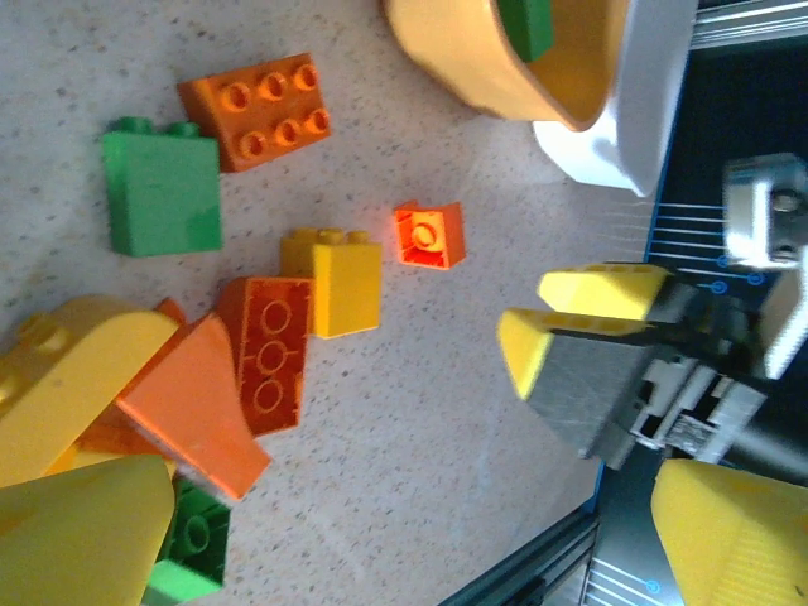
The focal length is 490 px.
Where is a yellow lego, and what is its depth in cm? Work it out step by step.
Location: (77, 354)
Edges: (18, 344), (98, 413)
Apparent span = √((98 - 18)² + (413 - 344)²) = 106 px
True span ≈ 3.0 cm
Depth = focal length × true span / apparent span = 490 × 3.0 / 106 = 13.9 cm
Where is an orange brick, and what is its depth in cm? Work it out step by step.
Location: (265, 312)
Edges: (260, 435), (265, 278)
Apparent span = √((265 - 260)² + (435 - 278)²) = 157 px
True span ≈ 6.2 cm
Depth = focal length × true span / apparent span = 490 × 6.2 / 157 = 19.4 cm
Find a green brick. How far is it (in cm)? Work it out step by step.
Location: (160, 173)
Edges: (159, 133), (168, 253)
Apparent span = √((168 - 159)² + (253 - 133)²) = 120 px
True span ≈ 3.8 cm
Depth = focal length × true span / apparent span = 490 × 3.8 / 120 = 15.5 cm
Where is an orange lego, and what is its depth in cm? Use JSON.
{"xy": [261, 110], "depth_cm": 17.3}
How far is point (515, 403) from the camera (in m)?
0.429
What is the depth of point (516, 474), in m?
0.458
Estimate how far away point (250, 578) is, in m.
0.231
